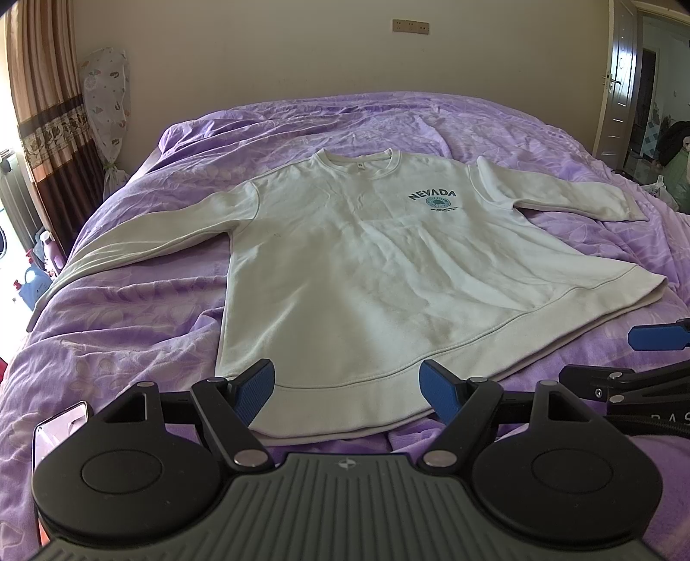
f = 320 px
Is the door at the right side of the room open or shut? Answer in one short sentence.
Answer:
The door is open.
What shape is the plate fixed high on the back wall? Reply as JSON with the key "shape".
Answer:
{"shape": "rectangular"}
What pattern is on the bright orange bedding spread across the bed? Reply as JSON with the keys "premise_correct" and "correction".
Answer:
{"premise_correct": false, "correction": "The bedding is purple, not orange."}
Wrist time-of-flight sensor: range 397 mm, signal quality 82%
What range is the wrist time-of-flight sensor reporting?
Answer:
397 mm
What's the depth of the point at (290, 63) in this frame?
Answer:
158.5 centimetres
